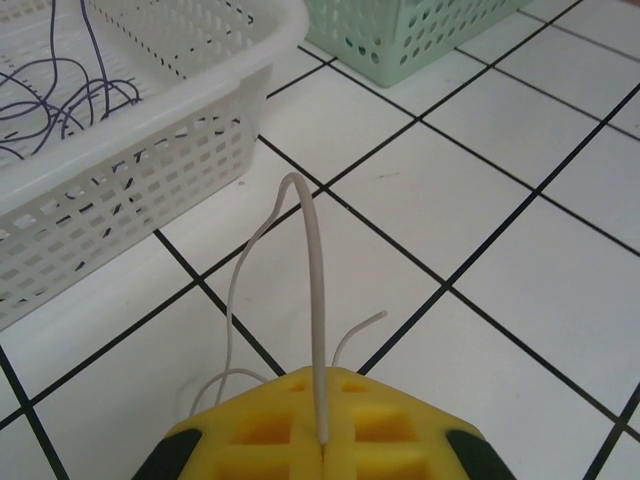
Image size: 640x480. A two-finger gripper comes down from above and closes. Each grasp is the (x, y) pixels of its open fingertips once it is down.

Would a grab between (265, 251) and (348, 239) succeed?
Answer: Yes

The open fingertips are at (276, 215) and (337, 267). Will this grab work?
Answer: No

